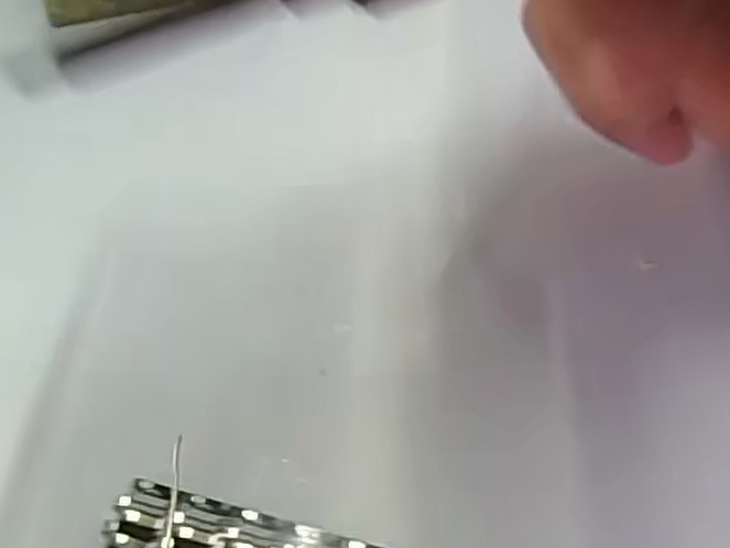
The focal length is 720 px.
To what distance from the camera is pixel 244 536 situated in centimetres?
14.2

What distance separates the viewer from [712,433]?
17.6 centimetres

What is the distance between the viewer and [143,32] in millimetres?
123

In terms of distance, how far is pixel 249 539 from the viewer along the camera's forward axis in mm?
142

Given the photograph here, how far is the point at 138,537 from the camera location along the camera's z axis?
138 millimetres

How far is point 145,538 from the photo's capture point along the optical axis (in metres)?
0.14

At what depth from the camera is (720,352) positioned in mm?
185
